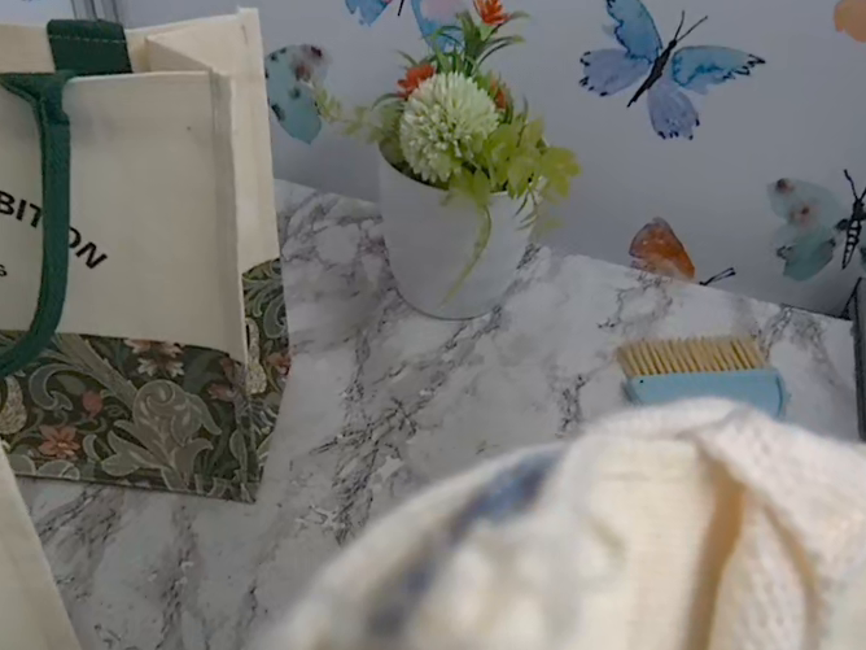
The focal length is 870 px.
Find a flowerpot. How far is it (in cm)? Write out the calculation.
Location: (454, 279)
Opposite edges: (384, 231), (516, 269)
Size in the image = sqrt((516 - 384)^2 + (269 - 231)^2) = 137 px
True size ≈ 10.1 cm
Depth = focal length * true size / size in the image = 870 * 10.1 / 137 = 64.1 cm
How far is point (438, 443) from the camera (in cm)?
59.3
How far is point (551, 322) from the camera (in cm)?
69.0
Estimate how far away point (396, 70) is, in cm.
77.1
